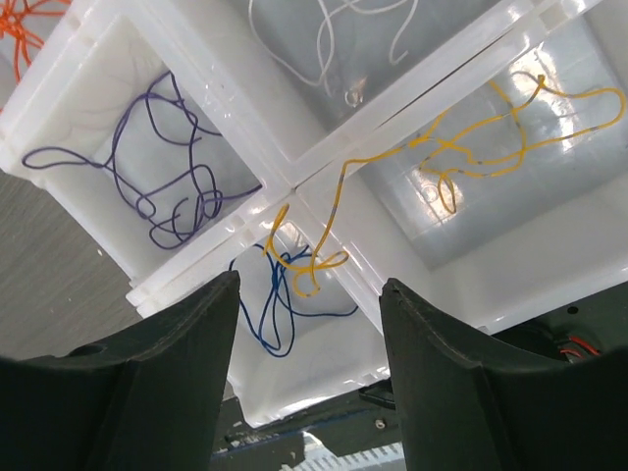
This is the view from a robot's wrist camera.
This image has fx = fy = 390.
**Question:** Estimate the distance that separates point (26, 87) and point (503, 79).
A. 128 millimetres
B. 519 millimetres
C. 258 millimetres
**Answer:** C

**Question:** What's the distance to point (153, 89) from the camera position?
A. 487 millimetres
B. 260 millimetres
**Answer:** B

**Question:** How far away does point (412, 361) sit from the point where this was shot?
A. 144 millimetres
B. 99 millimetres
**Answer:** B

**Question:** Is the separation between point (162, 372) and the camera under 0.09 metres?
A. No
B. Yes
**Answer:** B

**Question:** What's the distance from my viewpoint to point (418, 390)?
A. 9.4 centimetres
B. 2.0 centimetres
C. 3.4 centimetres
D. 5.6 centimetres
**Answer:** A

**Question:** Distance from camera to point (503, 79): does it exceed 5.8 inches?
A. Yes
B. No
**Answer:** A

